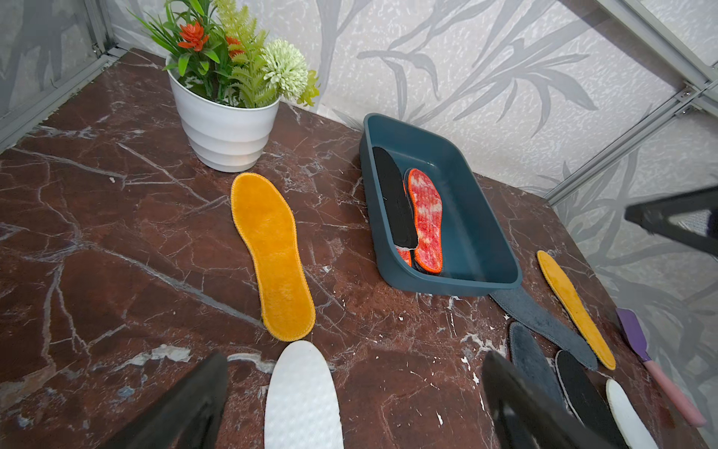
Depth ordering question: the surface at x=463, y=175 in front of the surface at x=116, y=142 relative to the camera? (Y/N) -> N
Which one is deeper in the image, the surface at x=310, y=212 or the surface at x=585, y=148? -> The surface at x=585, y=148
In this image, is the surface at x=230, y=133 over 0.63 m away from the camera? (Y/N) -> N
